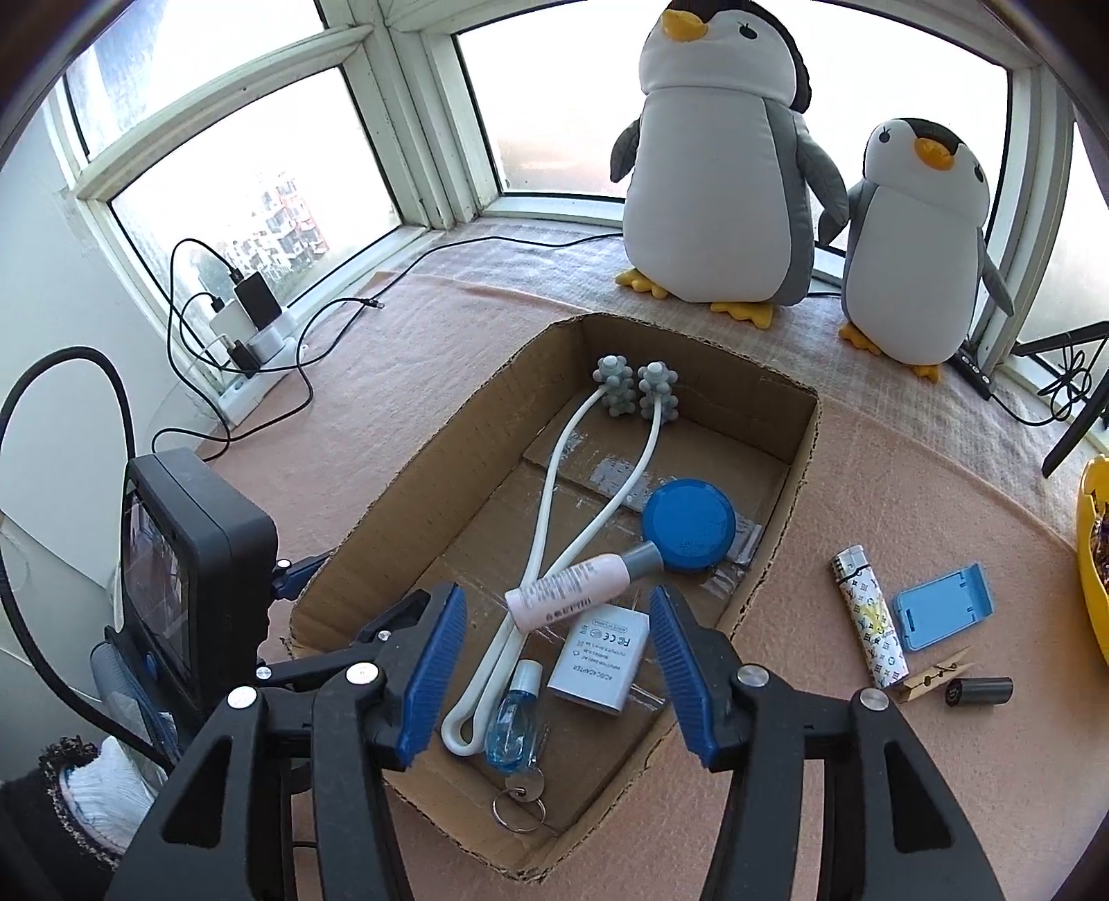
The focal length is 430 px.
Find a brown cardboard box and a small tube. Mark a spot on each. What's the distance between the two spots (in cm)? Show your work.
Brown cardboard box: pixel (456, 518), depth: about 25.2 cm
Small tube: pixel (590, 583), depth: about 18.8 cm
Gap across the image: about 7.9 cm
Depth gap = 25.2 - 18.8 = 6.4 cm
Distance = sqrt(gap across the image^2 + depth gap^2) = sqrt(7.9^2 + 6.4^2) = 10.2 cm
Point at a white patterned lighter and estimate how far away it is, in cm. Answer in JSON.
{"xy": [857, 580], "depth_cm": 18.4}
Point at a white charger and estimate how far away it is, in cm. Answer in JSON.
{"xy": [602, 652], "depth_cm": 17.6}
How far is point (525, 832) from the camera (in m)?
0.143
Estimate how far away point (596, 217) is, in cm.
45.4
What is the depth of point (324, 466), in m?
0.320
